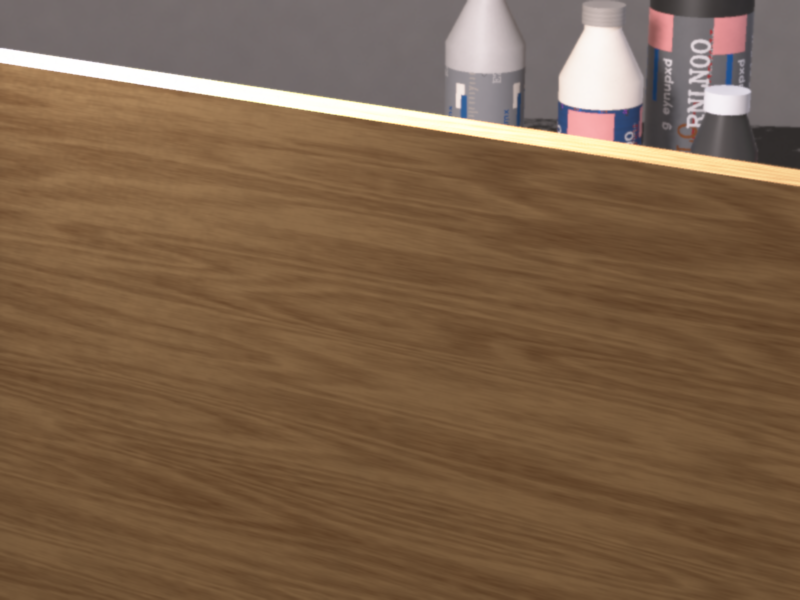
How far is the surface at x=272, y=325 from where the picture was taken? (in centimetres) Round it. Leave out the unit.
Answer: 88
How far is the surface at x=548, y=104 from where the picture was taken? (in centimetres) Round it. Leave out the unit.
Answer: 477
How far is the surface at x=599, y=18 from where the picture was taken? (in centimetres) Round it. Leave out the unit.
Answer: 148
How far is the surface at x=537, y=121 from where the picture was taken? (in centimetres) Round it. Leave out the unit.
Answer: 476
How far is the surface at x=656, y=58 from where the picture was taken? (in centimetres) Round it. Leave out the unit.
Answer: 157
